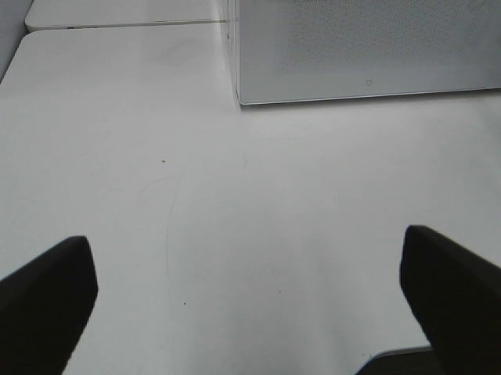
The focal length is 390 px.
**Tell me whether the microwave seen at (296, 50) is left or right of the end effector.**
right

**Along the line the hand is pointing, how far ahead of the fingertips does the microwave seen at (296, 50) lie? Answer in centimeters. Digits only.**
38.5

